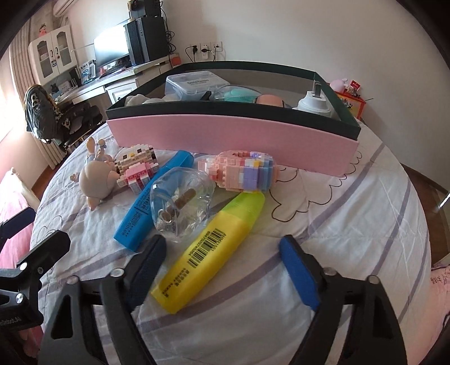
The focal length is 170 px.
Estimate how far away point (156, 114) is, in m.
0.153
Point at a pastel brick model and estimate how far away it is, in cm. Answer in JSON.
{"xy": [247, 171], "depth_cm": 11.0}
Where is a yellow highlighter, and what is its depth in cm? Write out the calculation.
Position in the image: (228, 228)
Endpoints: (197, 237), (226, 261)
Size in pixels = √((226 - 197)² + (261 - 237)²) = 38 px
Real size ≈ 2.3 cm
Distance = focal length × real size / size in pixels = 170 × 2.3 / 38 = 10.3 cm
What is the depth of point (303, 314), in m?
0.078
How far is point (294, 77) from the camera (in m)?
0.259
